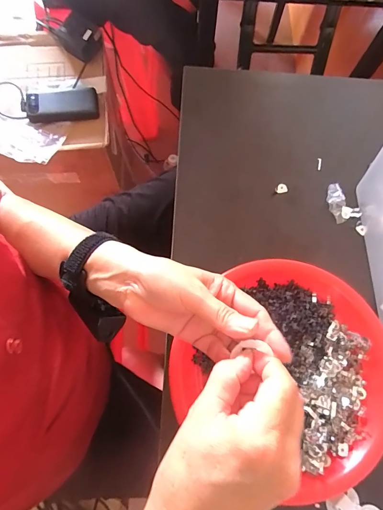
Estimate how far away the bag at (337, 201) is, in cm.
40.6
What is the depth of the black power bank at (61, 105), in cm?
72.5
